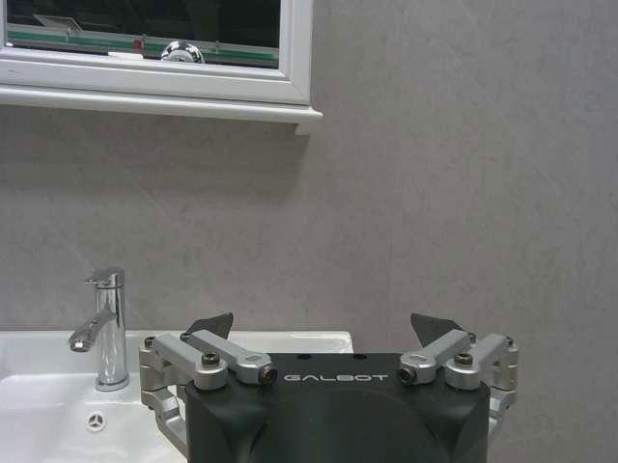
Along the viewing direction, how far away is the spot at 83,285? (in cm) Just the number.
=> 65.3
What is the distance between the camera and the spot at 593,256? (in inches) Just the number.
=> 30.7
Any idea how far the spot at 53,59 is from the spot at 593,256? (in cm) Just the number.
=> 103.5
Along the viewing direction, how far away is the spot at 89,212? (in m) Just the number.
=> 0.647
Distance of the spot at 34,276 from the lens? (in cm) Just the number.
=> 64.3
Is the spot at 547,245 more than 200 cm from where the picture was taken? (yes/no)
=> No.
